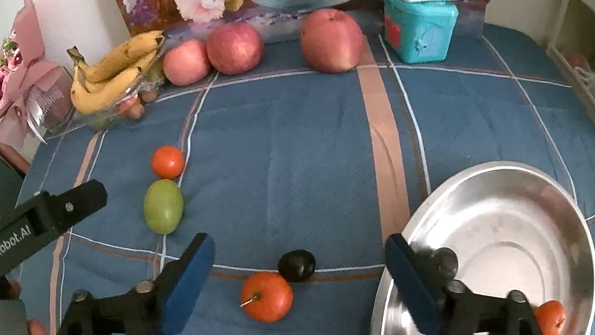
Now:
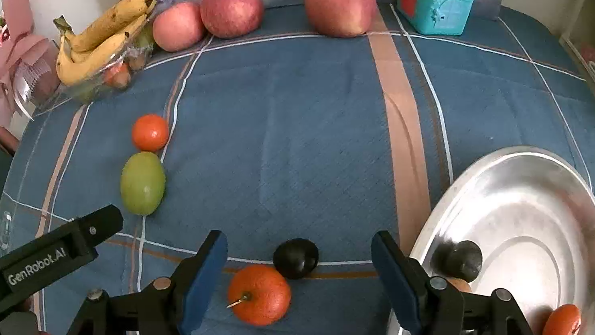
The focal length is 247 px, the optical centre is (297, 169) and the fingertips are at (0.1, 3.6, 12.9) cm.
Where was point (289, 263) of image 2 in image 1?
[291, 268]
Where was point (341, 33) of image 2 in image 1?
[333, 69]
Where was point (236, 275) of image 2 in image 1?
[247, 282]
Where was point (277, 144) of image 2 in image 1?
[280, 171]
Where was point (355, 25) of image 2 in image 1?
[345, 61]
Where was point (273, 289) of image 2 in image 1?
[277, 292]
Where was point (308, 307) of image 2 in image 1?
[308, 307]
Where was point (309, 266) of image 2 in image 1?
[308, 271]
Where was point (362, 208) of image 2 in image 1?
[352, 223]
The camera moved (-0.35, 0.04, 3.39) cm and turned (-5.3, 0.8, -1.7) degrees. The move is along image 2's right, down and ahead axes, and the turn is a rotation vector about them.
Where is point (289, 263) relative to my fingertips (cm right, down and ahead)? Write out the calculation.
Match in image 1: (291, 268)
Lens distortion: too large to triangulate
Depth by eye: about 13.1 cm
Right of the camera: about -0.4 cm
Down from the camera: about 5.2 cm
Offset = (right, down, depth) - fingertips = (-0.4, 5.2, 13.1) - (0.1, 3.6, 12.9) = (-0.5, 1.6, 0.2) cm
Between the fingers? maybe
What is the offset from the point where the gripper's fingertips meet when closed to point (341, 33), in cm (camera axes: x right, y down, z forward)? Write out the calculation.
Match in image 1: (333, 69)
Lens distortion: too large to triangulate
Depth by eye: about 22.2 cm
Right of the camera: about 4.5 cm
Down from the camera: about -14.0 cm
Offset = (right, down, depth) - fingertips = (4.5, -14.0, 22.2) - (0.1, 3.6, 12.9) = (4.4, -17.6, 9.3) cm
Between the fingers? no
